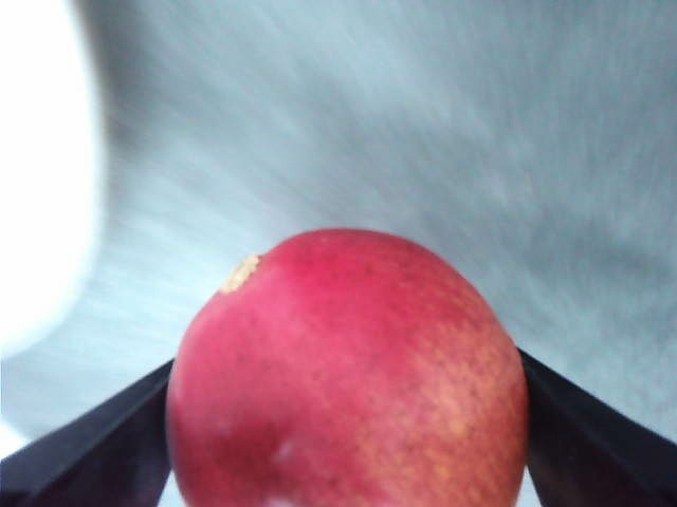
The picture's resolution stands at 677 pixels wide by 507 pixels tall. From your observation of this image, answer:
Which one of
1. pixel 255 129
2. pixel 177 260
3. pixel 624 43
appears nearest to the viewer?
pixel 624 43

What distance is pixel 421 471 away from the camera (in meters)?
0.070

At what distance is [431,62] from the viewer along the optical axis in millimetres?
136

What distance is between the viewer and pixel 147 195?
16.8cm

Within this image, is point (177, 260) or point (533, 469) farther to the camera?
point (177, 260)

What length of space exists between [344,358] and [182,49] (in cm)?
12.0

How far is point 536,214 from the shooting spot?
144 mm

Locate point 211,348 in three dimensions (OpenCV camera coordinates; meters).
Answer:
(-0.024, 0.017, 0.084)

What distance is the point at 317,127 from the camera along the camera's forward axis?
0.488 ft

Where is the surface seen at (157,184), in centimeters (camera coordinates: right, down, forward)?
(-6.6, -2.4, 16.6)

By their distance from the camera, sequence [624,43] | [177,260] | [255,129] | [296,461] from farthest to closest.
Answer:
1. [177,260]
2. [255,129]
3. [624,43]
4. [296,461]

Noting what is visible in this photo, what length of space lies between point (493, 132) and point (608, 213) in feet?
0.135

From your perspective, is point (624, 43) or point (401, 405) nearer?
point (401, 405)

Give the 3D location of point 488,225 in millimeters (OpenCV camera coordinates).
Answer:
(43, -8, 148)

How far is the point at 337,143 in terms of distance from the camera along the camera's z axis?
0.149 meters

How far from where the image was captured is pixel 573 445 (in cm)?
7.3

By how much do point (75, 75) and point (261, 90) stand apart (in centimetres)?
6.4

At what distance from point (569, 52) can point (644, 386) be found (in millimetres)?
106

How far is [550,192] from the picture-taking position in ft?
0.463

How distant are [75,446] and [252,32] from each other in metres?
0.120

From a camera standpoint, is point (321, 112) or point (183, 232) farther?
point (183, 232)

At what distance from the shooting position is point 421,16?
133 millimetres

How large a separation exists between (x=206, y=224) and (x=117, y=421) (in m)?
0.101
